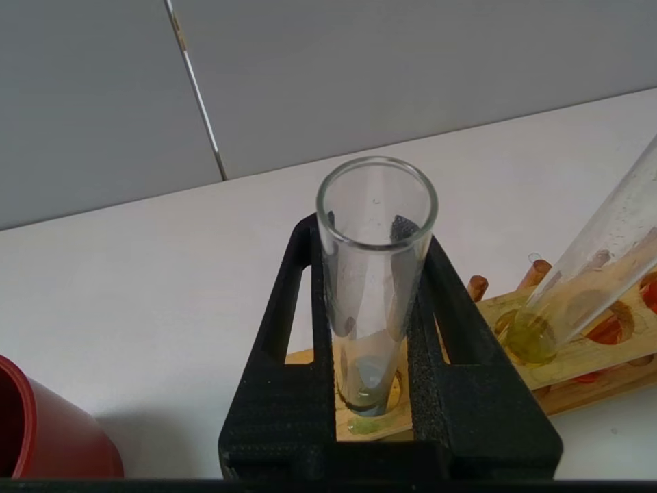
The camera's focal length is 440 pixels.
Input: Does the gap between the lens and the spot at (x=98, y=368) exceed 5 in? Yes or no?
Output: Yes.
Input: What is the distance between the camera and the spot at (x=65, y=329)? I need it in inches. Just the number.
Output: 10.7
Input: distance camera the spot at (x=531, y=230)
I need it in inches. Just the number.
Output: 11.9
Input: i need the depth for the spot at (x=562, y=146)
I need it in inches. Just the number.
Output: 13.7
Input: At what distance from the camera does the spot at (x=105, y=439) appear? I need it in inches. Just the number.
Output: 8.4
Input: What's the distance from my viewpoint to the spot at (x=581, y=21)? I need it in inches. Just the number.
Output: 12.2
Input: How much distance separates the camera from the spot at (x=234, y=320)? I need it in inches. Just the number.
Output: 10.7
